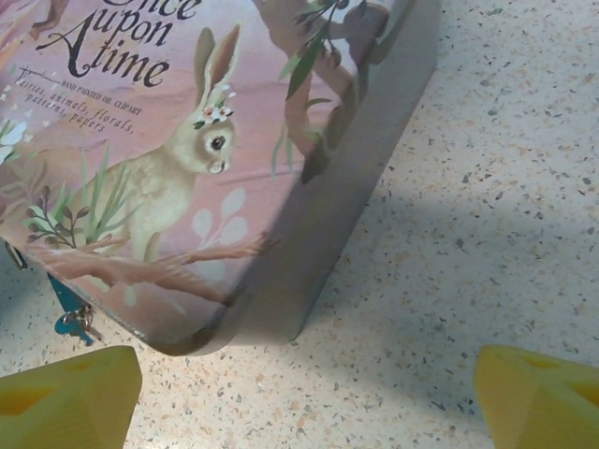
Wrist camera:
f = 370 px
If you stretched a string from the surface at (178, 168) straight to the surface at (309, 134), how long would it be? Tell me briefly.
Looks like 1.6 in.
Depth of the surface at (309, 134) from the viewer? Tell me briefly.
About 4.0 in from the camera.
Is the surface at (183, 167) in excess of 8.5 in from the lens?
no
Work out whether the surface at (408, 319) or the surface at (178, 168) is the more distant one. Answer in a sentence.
It would be the surface at (408, 319).
